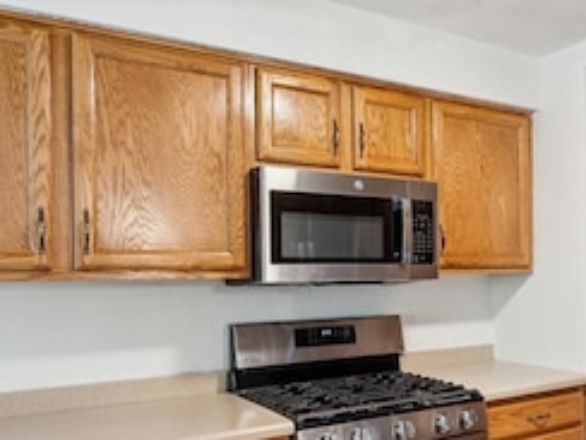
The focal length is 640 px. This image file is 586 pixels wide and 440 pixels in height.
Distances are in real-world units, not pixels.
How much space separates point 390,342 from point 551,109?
1.29 m

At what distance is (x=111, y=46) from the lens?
7.10 feet

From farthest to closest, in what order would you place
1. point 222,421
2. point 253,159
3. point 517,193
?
point 517,193 → point 253,159 → point 222,421

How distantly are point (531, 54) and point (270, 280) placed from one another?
164 centimetres

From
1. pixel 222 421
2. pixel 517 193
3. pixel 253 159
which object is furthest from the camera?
pixel 517 193

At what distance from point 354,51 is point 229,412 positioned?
138cm

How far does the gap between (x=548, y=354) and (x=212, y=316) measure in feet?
4.90

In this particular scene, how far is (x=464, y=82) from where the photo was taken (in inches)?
105

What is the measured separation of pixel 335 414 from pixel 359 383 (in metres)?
0.49

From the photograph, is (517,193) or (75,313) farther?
(517,193)

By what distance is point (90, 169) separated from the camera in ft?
6.81

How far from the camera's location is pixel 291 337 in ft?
8.17

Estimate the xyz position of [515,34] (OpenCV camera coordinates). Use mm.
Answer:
(947, -770, 2645)

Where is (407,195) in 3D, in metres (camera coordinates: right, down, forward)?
(0.45, -0.09, 2.41)

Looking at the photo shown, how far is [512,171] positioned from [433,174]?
0.46 metres

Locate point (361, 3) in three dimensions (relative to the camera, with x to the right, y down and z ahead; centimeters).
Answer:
(28, -79, 246)

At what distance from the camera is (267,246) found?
219cm

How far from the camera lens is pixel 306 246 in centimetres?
227

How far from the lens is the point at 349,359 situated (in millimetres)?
2586

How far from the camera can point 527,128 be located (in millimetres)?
2861

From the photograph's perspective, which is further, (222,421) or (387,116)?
(387,116)

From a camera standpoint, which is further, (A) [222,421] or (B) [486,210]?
(B) [486,210]

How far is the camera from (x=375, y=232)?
2.39 meters
